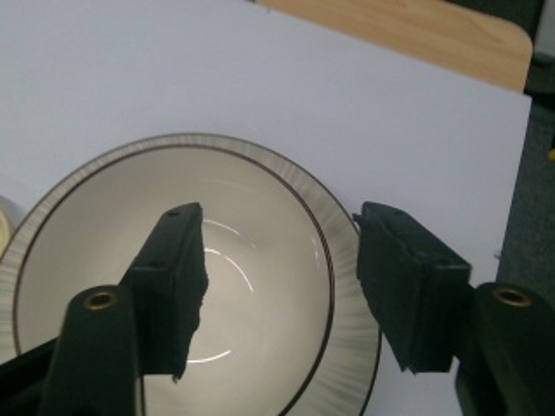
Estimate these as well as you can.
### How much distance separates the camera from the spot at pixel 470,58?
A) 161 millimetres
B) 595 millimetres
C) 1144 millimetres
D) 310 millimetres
D

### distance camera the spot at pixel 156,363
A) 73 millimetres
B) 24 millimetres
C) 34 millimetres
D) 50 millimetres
A

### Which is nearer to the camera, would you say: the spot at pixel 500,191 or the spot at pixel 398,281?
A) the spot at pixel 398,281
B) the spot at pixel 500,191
A

